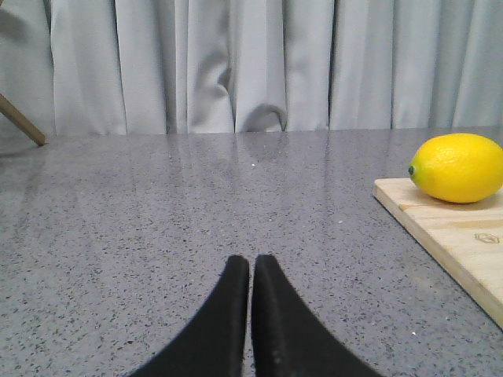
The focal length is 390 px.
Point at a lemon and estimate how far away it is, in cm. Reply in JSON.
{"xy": [457, 168], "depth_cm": 33.6}
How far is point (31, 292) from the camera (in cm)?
27.9
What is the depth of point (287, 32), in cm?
70.3
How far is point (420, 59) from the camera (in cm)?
70.7
